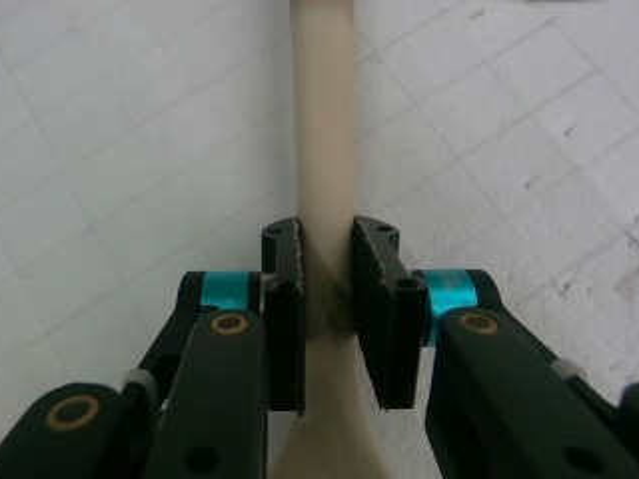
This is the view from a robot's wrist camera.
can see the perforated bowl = no
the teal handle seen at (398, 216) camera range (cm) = teal handle not visible
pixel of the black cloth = no black cloth in view
